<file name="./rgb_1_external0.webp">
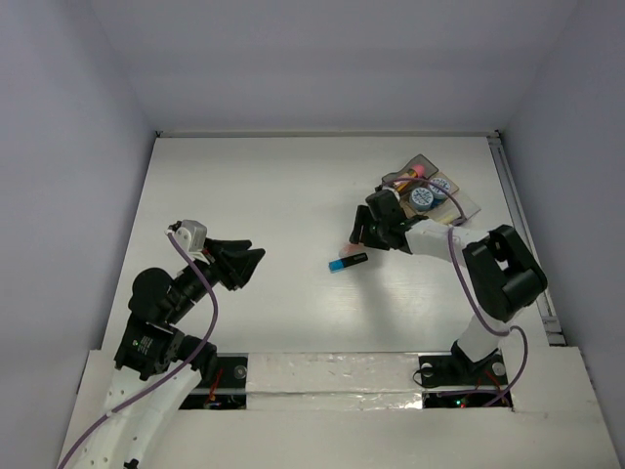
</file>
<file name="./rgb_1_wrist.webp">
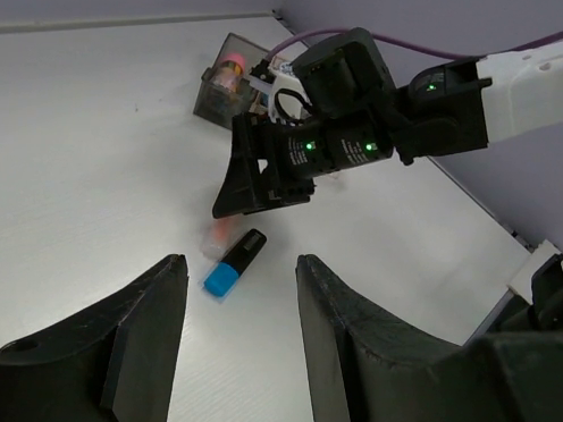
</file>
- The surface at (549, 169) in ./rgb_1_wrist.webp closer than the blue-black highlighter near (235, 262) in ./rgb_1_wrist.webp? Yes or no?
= no
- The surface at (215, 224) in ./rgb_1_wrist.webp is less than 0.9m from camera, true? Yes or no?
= yes
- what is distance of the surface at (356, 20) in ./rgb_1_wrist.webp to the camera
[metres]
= 0.897
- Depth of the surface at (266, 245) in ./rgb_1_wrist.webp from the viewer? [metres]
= 0.538
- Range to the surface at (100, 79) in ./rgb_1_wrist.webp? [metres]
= 0.604
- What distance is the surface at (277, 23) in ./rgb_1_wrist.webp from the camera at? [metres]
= 0.946
